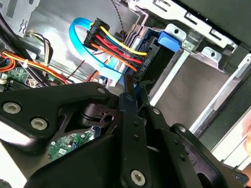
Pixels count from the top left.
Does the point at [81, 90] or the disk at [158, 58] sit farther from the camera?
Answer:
the disk at [158, 58]
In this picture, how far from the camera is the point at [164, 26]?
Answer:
148mm
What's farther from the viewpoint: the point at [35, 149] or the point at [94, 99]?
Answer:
the point at [94, 99]
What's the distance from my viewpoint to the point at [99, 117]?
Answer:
111mm
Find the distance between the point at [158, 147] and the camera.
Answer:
95mm
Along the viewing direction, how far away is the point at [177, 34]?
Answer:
144mm
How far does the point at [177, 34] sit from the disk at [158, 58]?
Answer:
23mm
